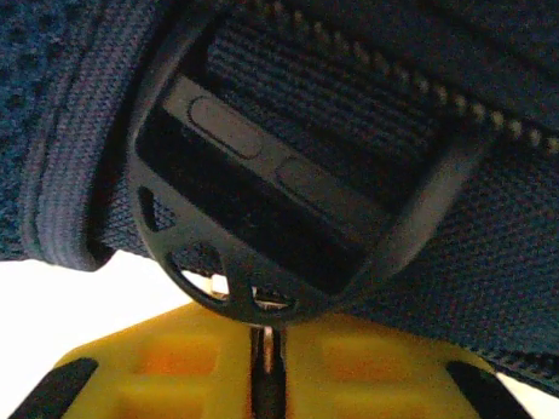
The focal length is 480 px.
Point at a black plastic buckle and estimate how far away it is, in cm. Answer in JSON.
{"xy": [303, 245], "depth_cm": 5.8}
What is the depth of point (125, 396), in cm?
5.8
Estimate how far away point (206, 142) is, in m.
0.06
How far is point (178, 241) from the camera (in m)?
0.06
